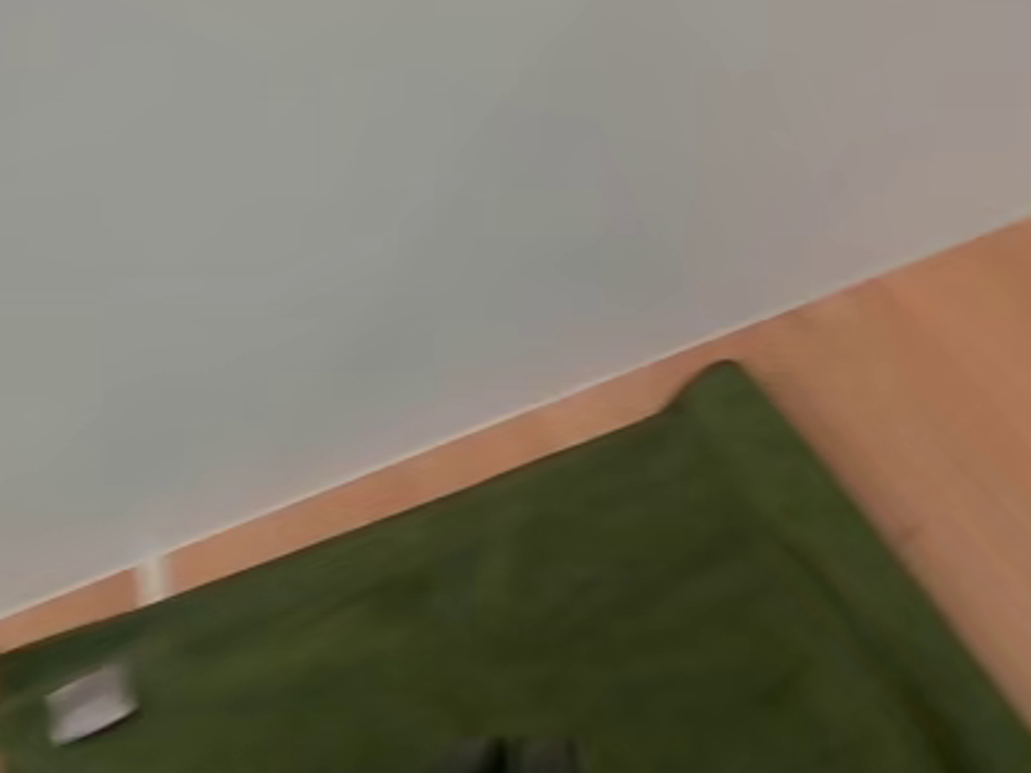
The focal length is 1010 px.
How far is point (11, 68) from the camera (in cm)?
32.0
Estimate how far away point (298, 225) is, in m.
0.39
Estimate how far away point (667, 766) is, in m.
0.37
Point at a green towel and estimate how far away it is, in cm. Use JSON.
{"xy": [667, 594], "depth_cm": 42.0}
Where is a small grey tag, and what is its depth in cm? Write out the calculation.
Location: (89, 704)
Opposite edges: (49, 724), (129, 685)
Size in the image = √((129 - 49)² + (724 - 685)²) = 89 px
Actual size ≈ 3.9 cm
Depth = focal length × actual size / size in the image = 1010 × 3.9 / 89 = 44.3 cm
